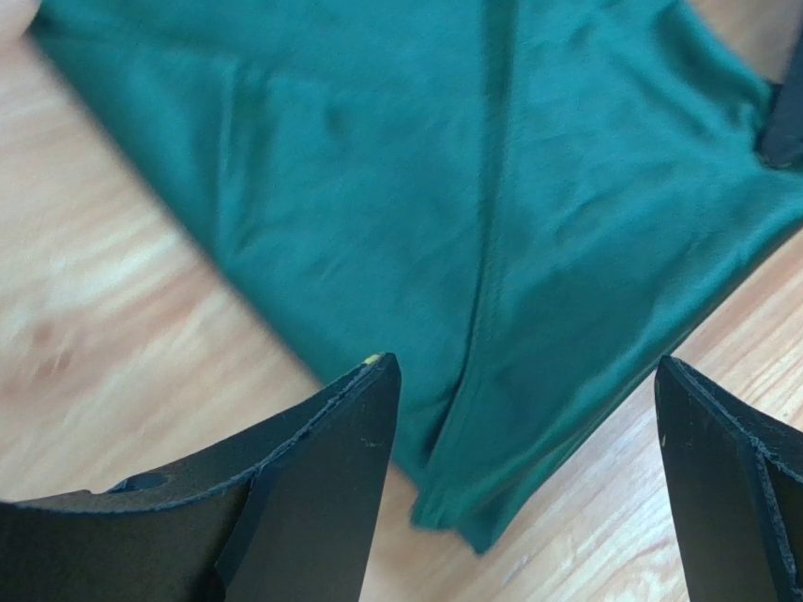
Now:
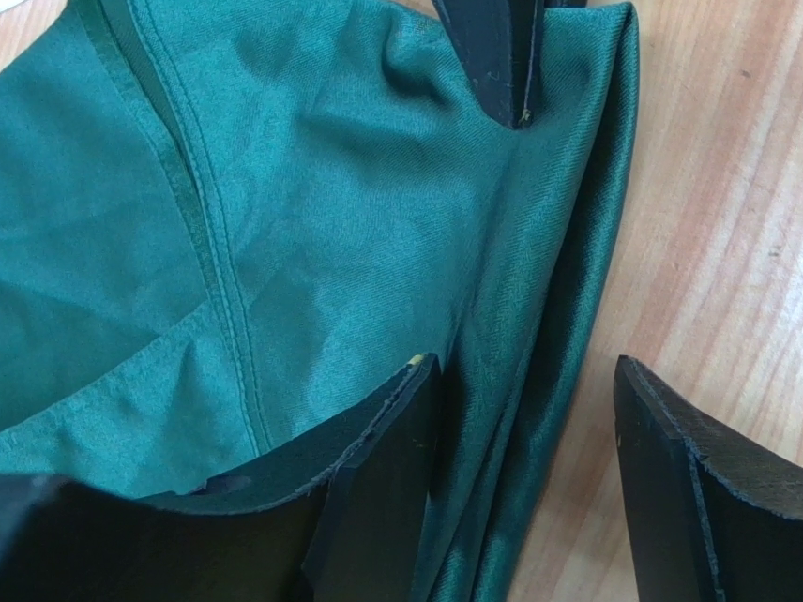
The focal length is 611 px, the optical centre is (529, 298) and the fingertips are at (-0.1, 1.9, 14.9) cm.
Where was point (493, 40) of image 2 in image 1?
out of view
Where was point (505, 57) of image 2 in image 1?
out of view
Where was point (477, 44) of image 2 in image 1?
[794, 115]
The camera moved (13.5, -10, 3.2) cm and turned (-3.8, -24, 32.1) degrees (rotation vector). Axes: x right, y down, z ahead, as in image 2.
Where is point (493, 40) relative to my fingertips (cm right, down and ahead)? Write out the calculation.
In image 1: out of view, so can't triangulate
Depth by eye ~ 14.0 cm
Right of the camera = (x - centre x) * depth / focal length = (493 - 529) * 14.0 / 611 = -0.8 cm
Down from the camera = (y - centre y) * depth / focal length = (40 - 298) * 14.0 / 611 = -5.9 cm
Offset = (right, down, depth) - fingertips = (-0.8, -5.9, 14.0) - (-0.1, 1.9, 14.9) = (-0.7, -7.8, -0.9) cm
If I closed now, would that point be between the fingertips? no
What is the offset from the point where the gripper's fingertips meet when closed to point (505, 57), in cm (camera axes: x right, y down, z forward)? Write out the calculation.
In image 1: out of view, so can't triangulate
Depth by eye ~ 14.0 cm
Right of the camera = (x - centre x) * depth / focal length = (505 - 529) * 14.0 / 611 = -0.5 cm
Down from the camera = (y - centre y) * depth / focal length = (57 - 298) * 14.0 / 611 = -5.5 cm
Offset = (right, down, depth) - fingertips = (-0.5, -5.5, 14.0) - (-0.1, 1.9, 14.9) = (-0.4, -7.4, -0.9) cm
If I closed now, would that point be between the fingertips? no
